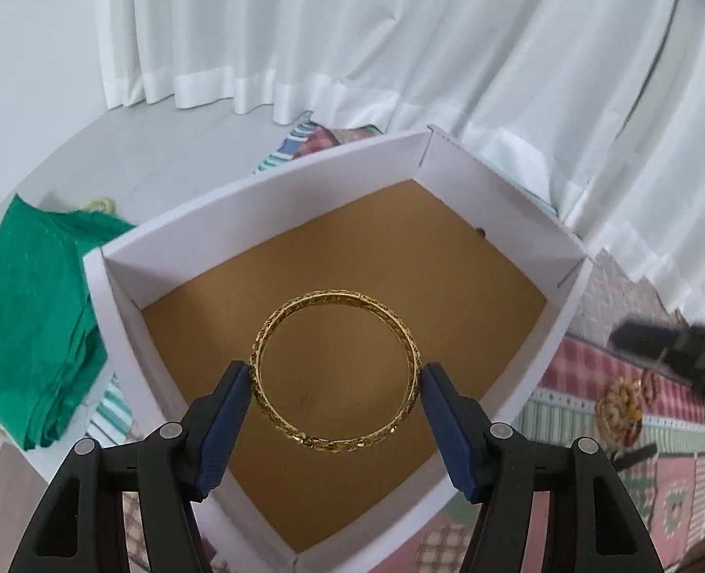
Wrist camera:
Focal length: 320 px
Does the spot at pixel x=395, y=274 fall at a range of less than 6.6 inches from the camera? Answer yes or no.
no
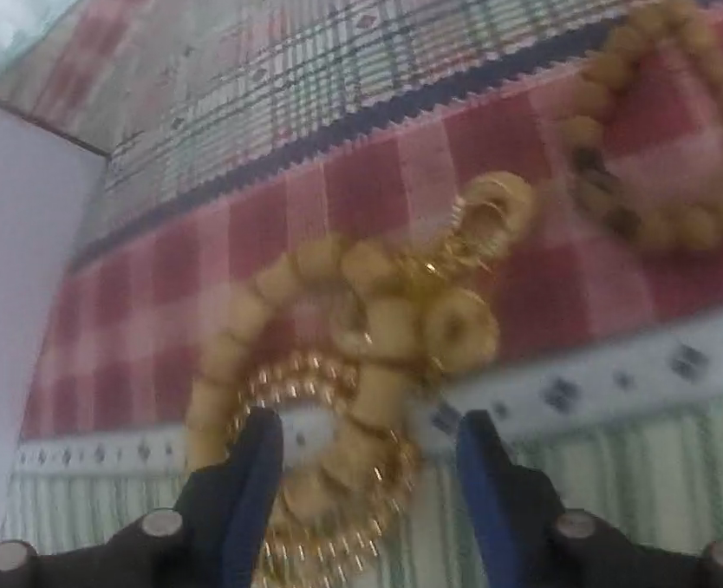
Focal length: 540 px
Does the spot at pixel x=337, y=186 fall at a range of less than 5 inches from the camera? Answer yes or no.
no
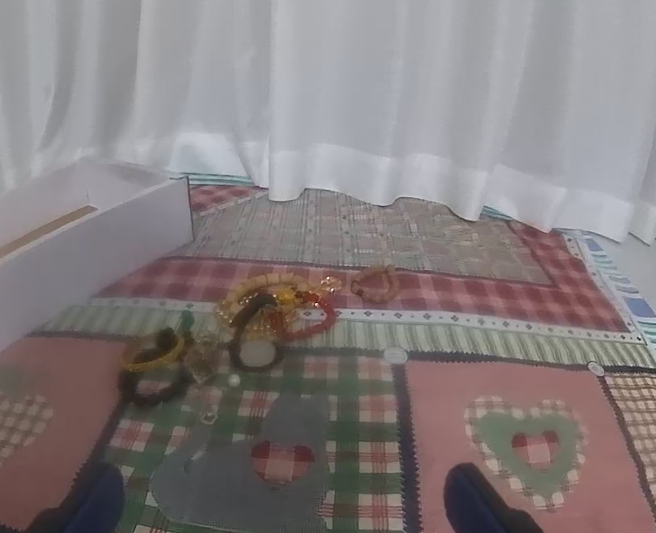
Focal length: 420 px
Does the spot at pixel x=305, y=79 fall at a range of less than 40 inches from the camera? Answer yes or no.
yes
